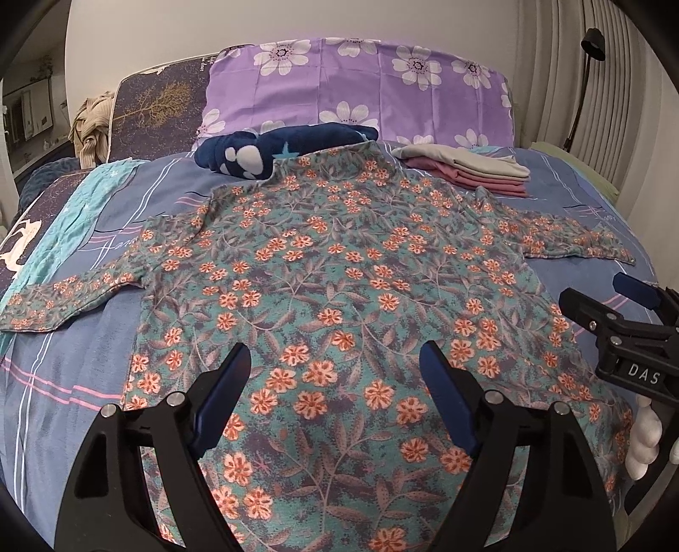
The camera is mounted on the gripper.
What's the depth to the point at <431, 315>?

The camera is 0.203 m from the point at <431, 315>.

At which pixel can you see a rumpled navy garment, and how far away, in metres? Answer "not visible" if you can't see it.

<280, 149>, 0.417 m

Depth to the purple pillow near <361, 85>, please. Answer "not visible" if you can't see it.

Its depth is about 0.835 m.

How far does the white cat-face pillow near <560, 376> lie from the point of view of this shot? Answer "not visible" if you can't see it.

not visible

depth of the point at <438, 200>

About 0.376 m.

